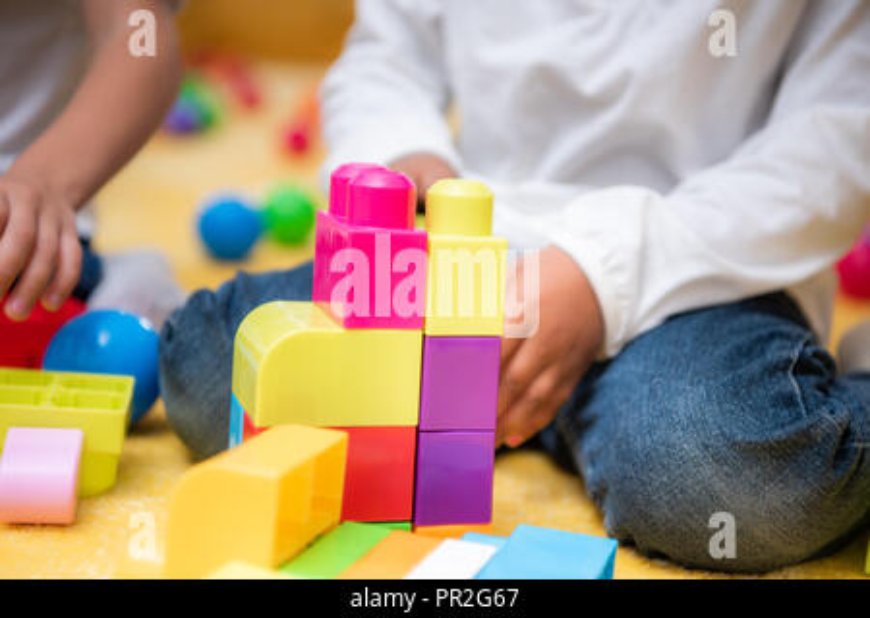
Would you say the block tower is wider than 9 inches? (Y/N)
N

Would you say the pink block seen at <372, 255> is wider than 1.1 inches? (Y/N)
Y

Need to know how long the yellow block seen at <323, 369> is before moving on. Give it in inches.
Measured along its longest side, the yellow block seen at <323, 369> is about 3.5 inches.

